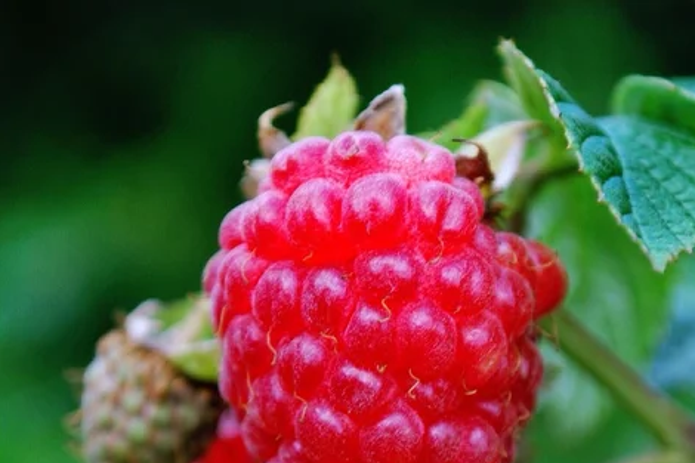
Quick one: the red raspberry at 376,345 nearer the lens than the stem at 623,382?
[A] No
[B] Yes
B
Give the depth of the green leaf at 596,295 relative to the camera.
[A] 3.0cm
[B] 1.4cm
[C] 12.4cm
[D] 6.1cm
C
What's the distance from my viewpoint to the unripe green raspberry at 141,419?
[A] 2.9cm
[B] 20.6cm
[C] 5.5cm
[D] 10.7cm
D
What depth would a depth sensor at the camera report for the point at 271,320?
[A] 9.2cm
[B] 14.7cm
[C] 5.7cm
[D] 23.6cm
A
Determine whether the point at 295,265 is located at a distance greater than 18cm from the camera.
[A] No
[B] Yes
A
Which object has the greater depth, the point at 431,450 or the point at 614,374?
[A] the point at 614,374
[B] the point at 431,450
A
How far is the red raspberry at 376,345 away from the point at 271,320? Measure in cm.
0.6cm.
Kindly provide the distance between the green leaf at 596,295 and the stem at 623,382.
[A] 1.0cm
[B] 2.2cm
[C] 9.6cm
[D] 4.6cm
A
